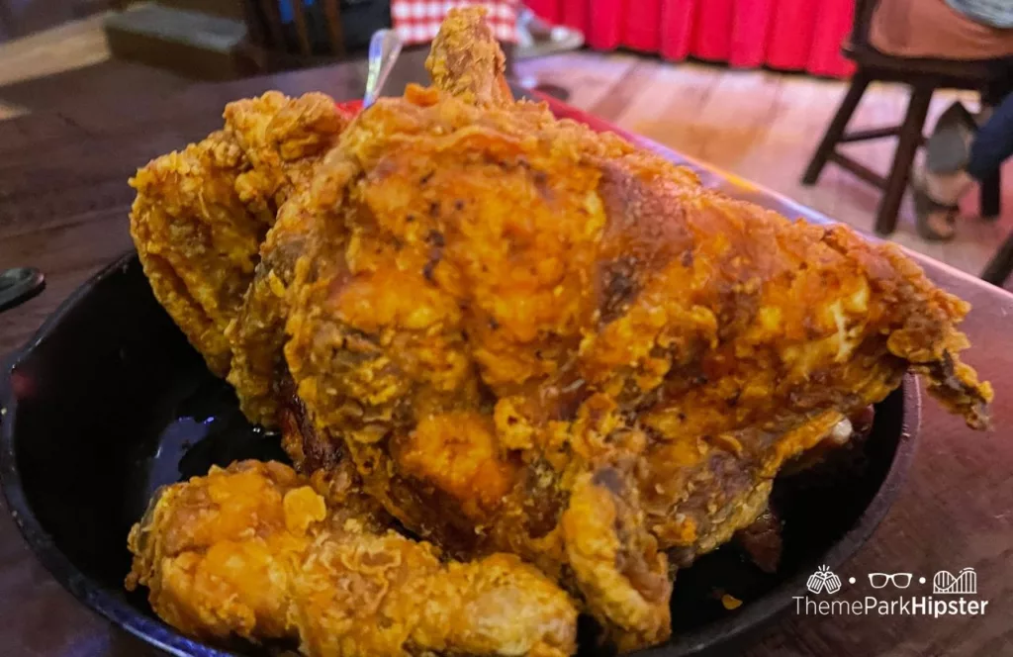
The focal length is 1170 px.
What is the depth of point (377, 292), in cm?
26.9
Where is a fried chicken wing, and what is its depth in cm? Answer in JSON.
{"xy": [224, 209], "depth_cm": 32.9}
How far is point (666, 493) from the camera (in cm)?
27.9
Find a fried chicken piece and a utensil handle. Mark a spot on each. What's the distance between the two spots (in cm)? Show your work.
Fried chicken piece: at (584, 337), depth ≈ 27.2 cm
Utensil handle: at (380, 63), depth ≈ 49.2 cm
Difference in the image plane ≈ 13.4 cm
Depth difference = 49.2 − 27.2 = 22.0 cm
Distance = √(difference in the image plane² + depth difference²) = √(13.4² + 22.0²) = 25.8 cm
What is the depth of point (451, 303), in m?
0.272
